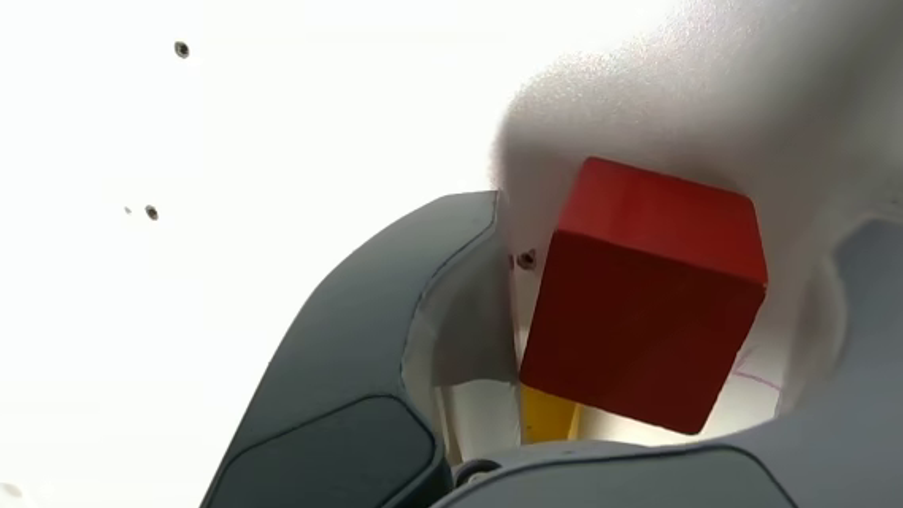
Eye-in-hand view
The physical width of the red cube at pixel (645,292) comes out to 3.8 cm.
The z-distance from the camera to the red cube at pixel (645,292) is 11.2 cm.
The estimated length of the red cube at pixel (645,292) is 5.4 cm.
